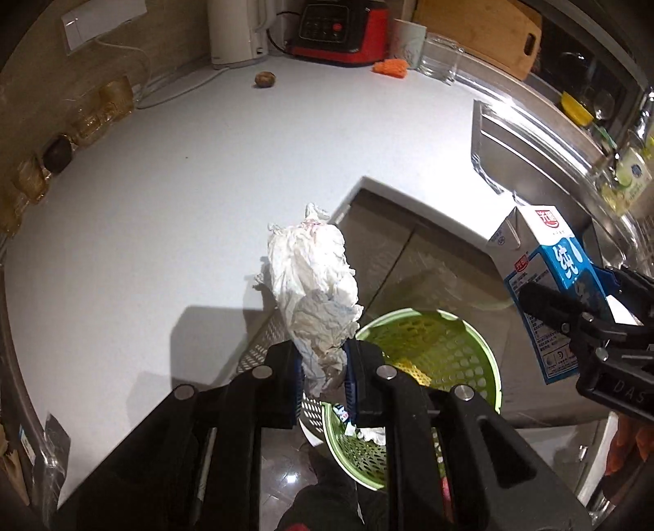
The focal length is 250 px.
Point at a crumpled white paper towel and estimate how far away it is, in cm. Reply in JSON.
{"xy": [315, 281], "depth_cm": 10.5}
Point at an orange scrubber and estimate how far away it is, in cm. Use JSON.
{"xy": [389, 65], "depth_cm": 39.7}
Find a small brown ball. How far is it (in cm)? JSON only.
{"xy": [264, 78], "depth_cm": 33.0}
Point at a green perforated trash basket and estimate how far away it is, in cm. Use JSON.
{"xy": [462, 351], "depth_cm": 34.4}
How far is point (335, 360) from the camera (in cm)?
9.0
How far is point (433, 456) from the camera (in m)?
0.04
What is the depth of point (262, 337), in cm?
16.0
